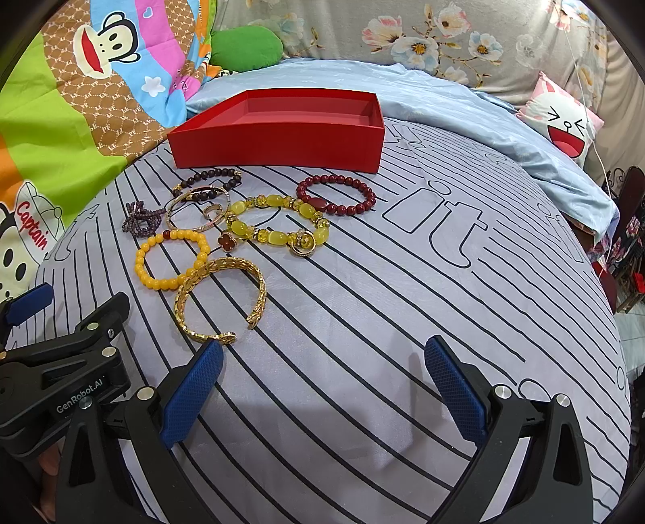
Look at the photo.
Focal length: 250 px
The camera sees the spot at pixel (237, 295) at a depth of 0.146 m.
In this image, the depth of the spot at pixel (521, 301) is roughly 0.144 m.
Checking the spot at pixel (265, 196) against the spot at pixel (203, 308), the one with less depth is the spot at pixel (203, 308).
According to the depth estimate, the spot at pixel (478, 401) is 0.062 m from the camera.
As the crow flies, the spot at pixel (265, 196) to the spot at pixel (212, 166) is 0.104 m.
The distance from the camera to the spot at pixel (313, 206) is 0.189 m.
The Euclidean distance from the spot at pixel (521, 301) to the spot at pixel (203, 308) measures 0.222 m.
